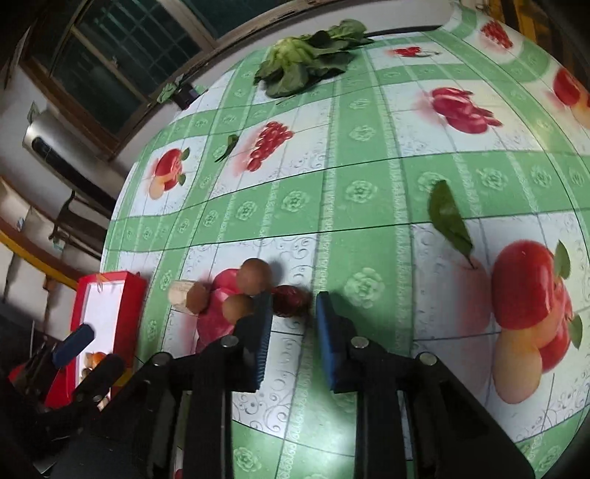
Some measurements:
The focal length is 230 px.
* **sensor-to-red date @ x=290, y=300 distance:** 4.9 inches.
* **viewer distance to pixel x=214, y=347:** 3.0 inches.
* **pixel x=216, y=108 rearward offset from pixel x=479, y=257:** 9.0 inches.
* **Euclidean distance pixel x=214, y=347 to the red date @ x=290, y=300:** 2.3 inches.
* **range to pixel x=423, y=276:** 4.2 inches.
